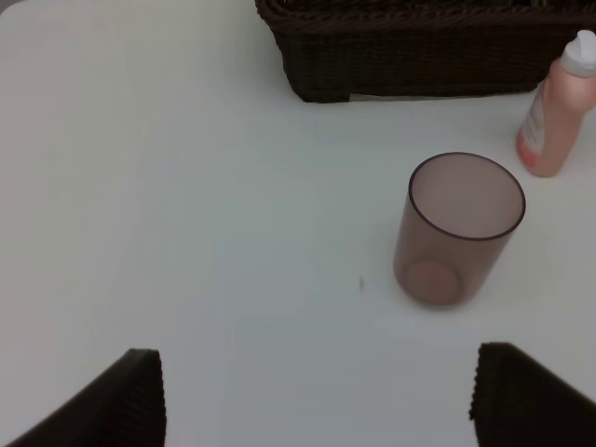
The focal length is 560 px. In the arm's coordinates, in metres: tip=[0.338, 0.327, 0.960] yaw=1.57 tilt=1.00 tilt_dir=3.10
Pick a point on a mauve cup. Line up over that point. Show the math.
Mauve cup: at (464, 209)
Going straight down, the gripper lands: below the image
Offset right in the image ≈ 0.116 m
Offset up in the image ≈ 0.176 m
Image right, in the arm's axes = (cos(yaw), sin(yaw)) = (cos(1.57), sin(1.57)) = (0.001, 1.000)
Image up, in the arm's axes = (-sin(yaw), cos(yaw)) = (-1.000, 0.001)
Move = offset right × image right + offset up × image up = 0.116 × (0.001, 1.000) + 0.176 × (-1.000, 0.001) = (-0.176, 0.116) m
Target = tip + move = (0.338, 0.327) + (-0.176, 0.116) = (0.162, 0.443) m
Distance to move = √((-0.176)² + 0.116²) = 0.211 m
Lined up before moving (within 0.02 m)? 0.211 ≥ 0.02, so no
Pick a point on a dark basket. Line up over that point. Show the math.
Dark basket: at (345, 48)
Going straight down, the gripper lands: below the image
Offset right in the image ≈ 0.046 m
Offset up in the image ≈ 0.342 m
Image right, in the arm's axes = (cos(yaw), sin(yaw)) = (cos(1.57), sin(1.57)) = (0.001, 1.000)
Image up, in the arm's axes = (-sin(yaw), cos(yaw)) = (-1.000, 0.001)
Move = offset right × image right + offset up × image up = 0.046 × (0.001, 1.000) + 0.342 × (-1.000, 0.001) = (-0.342, 0.046) m
Target = tip + move = (0.338, 0.327) + (-0.342, 0.046) = (-0.004, 0.373) m
Distance to move = √((-0.342)² + 0.046²) = 0.345 m
Lined up before moving (within 0.02 m)? 0.345 ≥ 0.02, so no
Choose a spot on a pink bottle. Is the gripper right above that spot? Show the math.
Pink bottle: at (565, 97)
Going straight down, the gripper lands: below the image
Offset right in the image ≈ 0.203 m
Offset up in the image ≈ 0.269 m
Image right, in the arm's axes = (cos(yaw), sin(yaw)) = (cos(1.57), sin(1.57)) = (0.001, 1.000)
Image up, in the arm's axes = (-sin(yaw), cos(yaw)) = (-1.000, 0.001)
Move = offset right × image right + offset up × image up = 0.203 × (0.001, 1.000) + 0.269 × (-1.000, 0.001) = (-0.269, 0.203) m
Target = tip + move = (0.338, 0.327) + (-0.269, 0.203) = (0.069, 0.530) m
Distance to move = √((-0.269)² + 0.203²) = 0.337 m
Lined up (within 0.02 m)? 0.337 ≥ 0.02, so no
